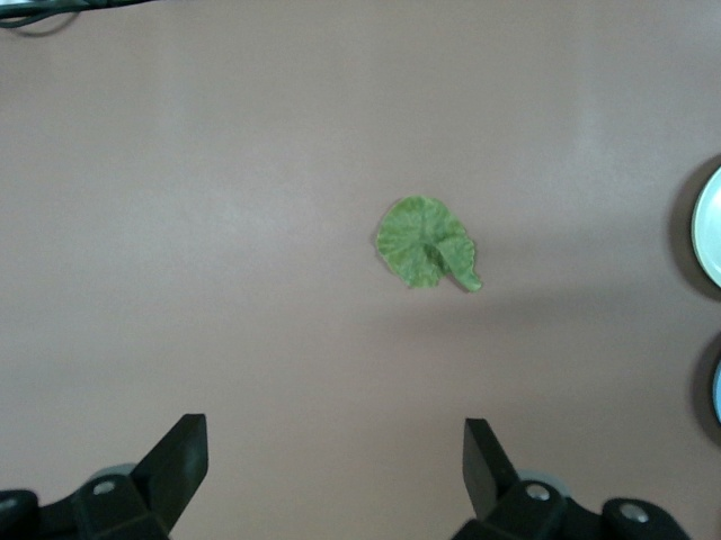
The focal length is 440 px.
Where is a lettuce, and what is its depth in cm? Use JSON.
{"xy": [425, 241], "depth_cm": 55.1}
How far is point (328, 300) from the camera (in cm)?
56.6
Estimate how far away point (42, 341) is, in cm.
57.5
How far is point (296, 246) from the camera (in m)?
0.560
